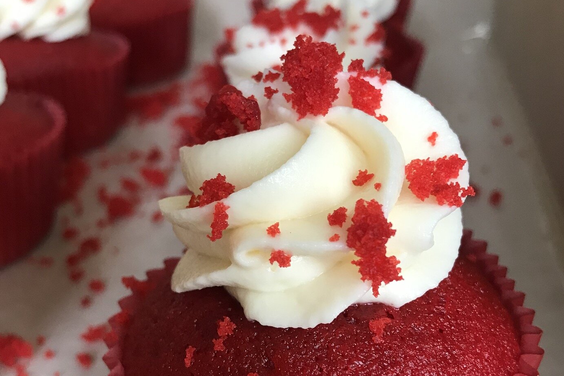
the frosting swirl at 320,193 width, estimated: 1.9 inches
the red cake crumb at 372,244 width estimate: 0.3 inches
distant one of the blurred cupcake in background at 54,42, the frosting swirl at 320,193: the blurred cupcake in background
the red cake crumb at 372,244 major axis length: 0.6 inches
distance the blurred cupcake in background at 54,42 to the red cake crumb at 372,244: 7.7 inches
